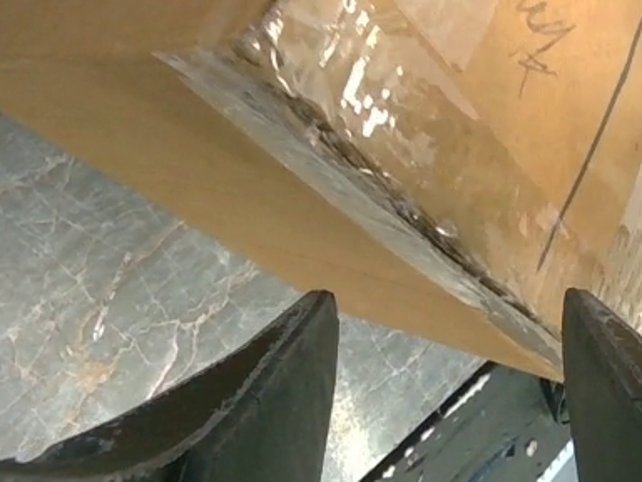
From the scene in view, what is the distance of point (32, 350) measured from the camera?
0.882 feet

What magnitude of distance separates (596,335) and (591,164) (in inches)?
3.74

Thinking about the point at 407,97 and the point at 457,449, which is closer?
the point at 407,97

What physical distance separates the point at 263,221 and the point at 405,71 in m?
0.100

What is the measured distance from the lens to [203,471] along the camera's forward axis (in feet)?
0.239

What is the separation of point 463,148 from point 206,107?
5.4 centimetres

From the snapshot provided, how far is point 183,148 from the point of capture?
186 mm

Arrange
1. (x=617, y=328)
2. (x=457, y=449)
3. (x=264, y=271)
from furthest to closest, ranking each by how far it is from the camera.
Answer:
(x=457, y=449) → (x=264, y=271) → (x=617, y=328)

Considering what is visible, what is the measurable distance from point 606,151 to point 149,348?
0.190 meters

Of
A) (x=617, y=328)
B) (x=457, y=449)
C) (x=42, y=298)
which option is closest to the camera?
(x=617, y=328)

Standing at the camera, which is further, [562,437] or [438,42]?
[562,437]

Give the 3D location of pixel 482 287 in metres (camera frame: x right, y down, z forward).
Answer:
(0.039, 0.011, 0.171)

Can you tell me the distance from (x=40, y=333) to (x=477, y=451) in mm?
288

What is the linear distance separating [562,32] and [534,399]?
1.211 ft

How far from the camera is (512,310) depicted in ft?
0.589

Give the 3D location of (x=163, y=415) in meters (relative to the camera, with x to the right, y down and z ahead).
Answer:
(-0.018, 0.020, 0.090)

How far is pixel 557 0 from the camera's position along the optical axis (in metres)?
0.168

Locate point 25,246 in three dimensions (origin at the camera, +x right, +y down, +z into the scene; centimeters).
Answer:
(-9.5, 0.2, 26.2)

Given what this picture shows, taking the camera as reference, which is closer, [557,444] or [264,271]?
[264,271]

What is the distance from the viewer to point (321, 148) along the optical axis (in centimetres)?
13.2

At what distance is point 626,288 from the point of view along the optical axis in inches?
8.54

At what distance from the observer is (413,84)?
141 millimetres

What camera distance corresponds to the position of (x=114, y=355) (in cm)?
28.8
